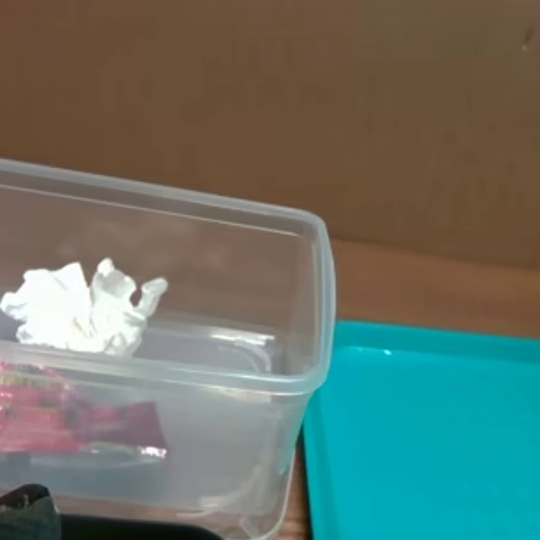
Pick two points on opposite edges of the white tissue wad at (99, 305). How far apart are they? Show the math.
Actual size: about 9.0 cm
Opposite edges: (6, 294), (152, 312)
Size in the image = sqrt((152 - 6)^2 + (312 - 294)^2) = 147 px
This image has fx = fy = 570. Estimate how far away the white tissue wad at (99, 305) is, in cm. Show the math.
Distance from the camera = focal length * actual size / size in the image = 570 * 9.0 / 147 = 34.9 cm
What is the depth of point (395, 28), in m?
0.52
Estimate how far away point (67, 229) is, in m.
0.37
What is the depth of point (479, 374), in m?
0.44
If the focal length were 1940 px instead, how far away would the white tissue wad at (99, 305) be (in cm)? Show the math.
Distance from the camera = focal length * actual size / size in the image = 1940 * 9.0 / 147 = 118.8 cm
